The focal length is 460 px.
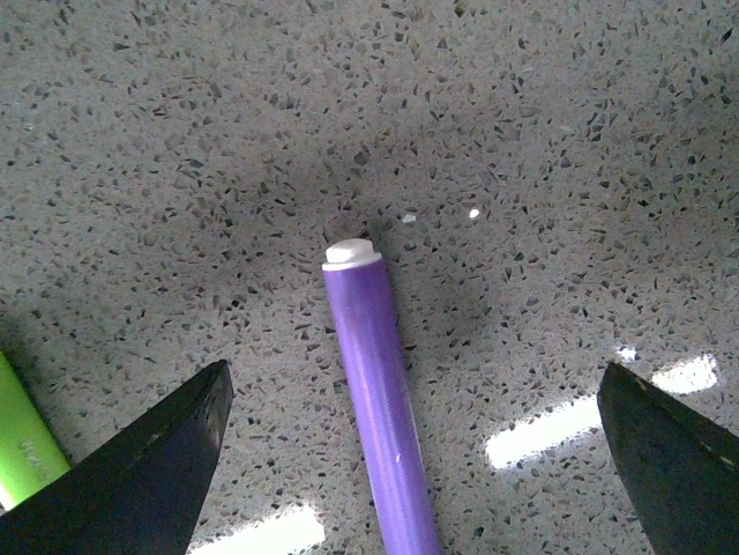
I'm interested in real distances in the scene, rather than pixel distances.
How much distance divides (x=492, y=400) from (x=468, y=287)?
1.34 inches

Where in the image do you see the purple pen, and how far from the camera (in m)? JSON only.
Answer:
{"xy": [379, 393], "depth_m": 0.119}

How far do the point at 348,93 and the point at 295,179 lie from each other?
0.026 m

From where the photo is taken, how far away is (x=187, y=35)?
0.115 m

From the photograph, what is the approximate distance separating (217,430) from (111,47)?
0.321 ft

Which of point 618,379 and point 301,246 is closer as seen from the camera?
point 618,379

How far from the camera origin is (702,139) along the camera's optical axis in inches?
4.92

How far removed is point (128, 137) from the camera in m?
0.118

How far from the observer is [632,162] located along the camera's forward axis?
125 mm

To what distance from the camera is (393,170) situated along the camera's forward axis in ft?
0.400

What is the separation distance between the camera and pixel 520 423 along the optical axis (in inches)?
5.28

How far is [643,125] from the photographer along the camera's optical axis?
12.3 centimetres

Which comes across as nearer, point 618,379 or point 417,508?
point 618,379

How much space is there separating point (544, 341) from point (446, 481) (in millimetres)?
50

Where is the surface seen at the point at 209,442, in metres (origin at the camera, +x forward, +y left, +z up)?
(0.088, 0.031, -0.030)

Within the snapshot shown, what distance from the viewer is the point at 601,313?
0.131 metres

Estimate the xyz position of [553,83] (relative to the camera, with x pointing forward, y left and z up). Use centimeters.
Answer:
(12.1, -4.9, 5.3)

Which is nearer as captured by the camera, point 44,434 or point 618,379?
point 618,379
